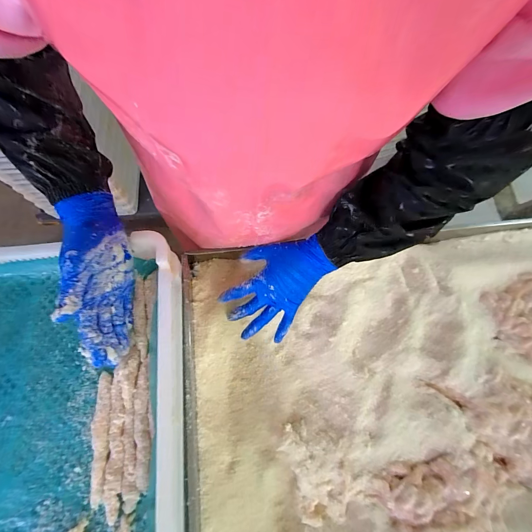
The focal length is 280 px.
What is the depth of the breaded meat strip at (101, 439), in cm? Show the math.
Endpoints: (103, 372), (96, 508)
Real size ≈ 16.3 cm
Size in the image = √((103 - 96)² + (508 - 372)²) = 136 px
Depth = focal length × real size / size in the image = 280 × 16.3 / 136 = 33.6 cm
